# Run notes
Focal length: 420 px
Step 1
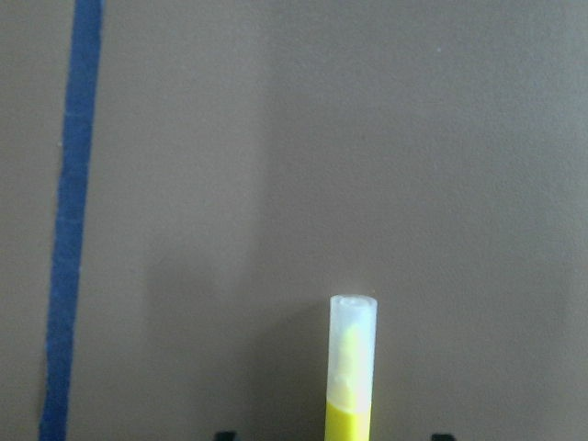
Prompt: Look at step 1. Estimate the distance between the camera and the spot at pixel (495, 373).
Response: 15.5 cm

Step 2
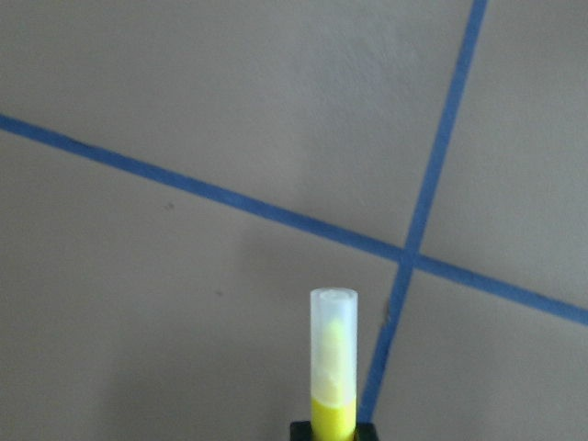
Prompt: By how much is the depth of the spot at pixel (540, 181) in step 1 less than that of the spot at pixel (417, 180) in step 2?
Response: 16.1 cm

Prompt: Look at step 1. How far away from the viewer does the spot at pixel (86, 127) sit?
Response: 14.5 cm

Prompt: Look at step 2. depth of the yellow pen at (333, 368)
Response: 14.7 cm

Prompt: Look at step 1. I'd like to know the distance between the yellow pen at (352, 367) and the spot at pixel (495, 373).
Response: 5.7 cm

